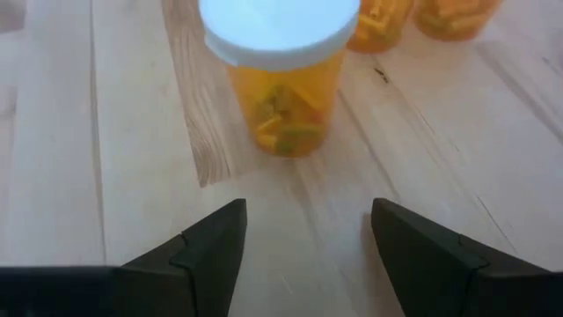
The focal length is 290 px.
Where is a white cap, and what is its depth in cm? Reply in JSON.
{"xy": [273, 35], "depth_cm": 7.0}
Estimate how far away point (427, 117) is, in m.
0.13
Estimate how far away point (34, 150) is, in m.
0.14
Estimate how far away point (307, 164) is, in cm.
12.8
